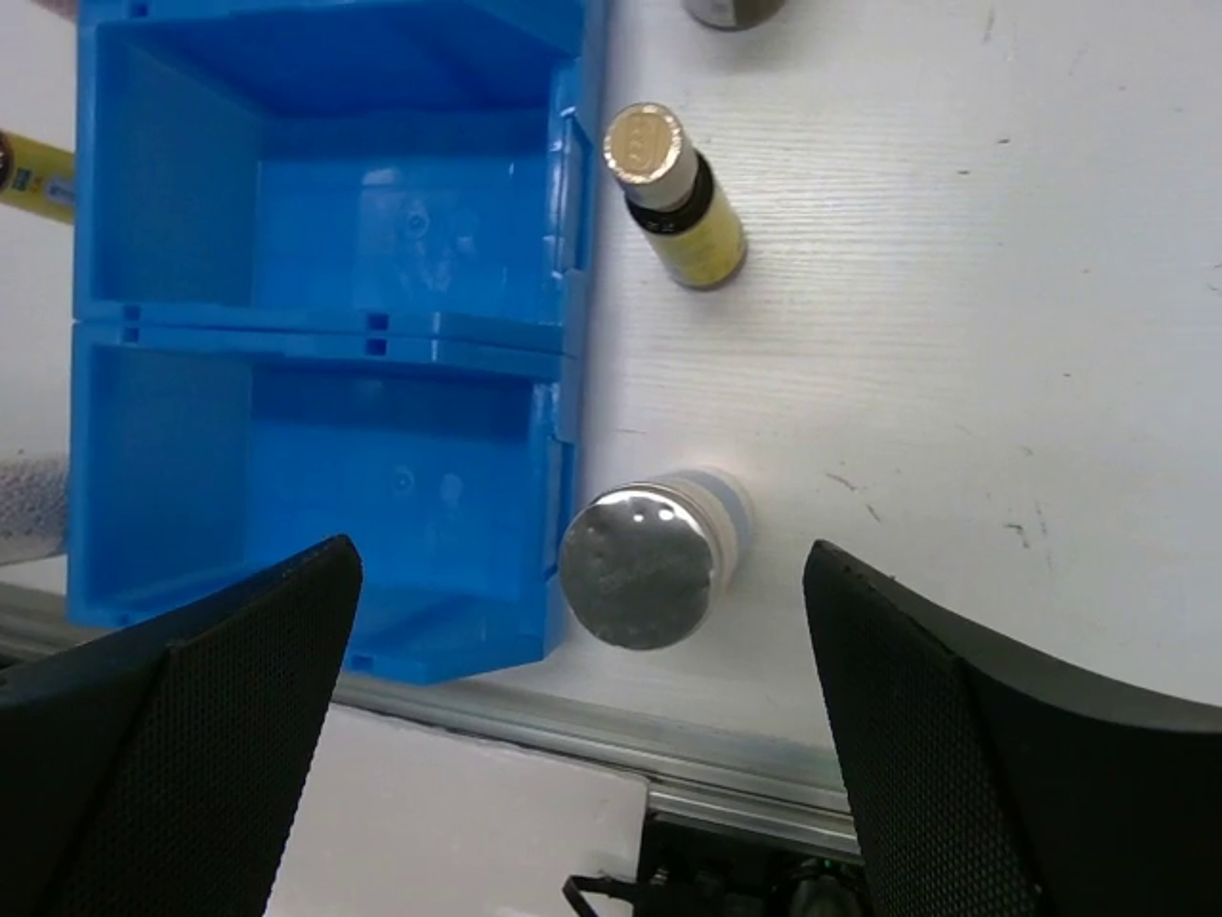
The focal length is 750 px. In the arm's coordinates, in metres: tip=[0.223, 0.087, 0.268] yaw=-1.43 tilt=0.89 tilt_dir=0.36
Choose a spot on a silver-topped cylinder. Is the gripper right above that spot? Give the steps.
Silver-topped cylinder: at (650, 554)
Where the gripper would land: (677, 510)
Gap right in the image ≈ -0.009 m
Gap up in the image ≈ -0.015 m
Image right, in the arm's axes = (cos(yaw), sin(yaw)) = (cos(-1.43), sin(-1.43)) = (0.140, -0.990)
Image up, in the arm's axes = (-sin(yaw), cos(yaw)) = (0.990, 0.140)
Move = gap right * image right + gap up * image up = -0.009 * (0.140, -0.990) + (-0.015) * (0.990, 0.140) = (-0.016, 0.007) m
Goal = tip + move = (0.223, 0.087) + (-0.016, 0.007) = (0.207, 0.094) m
Distance to move = sqrt((-0.016)^2 + 0.007^2) = 0.017 m
Lined up (within 0.02 m)? 0.017 < 0.02, so yes
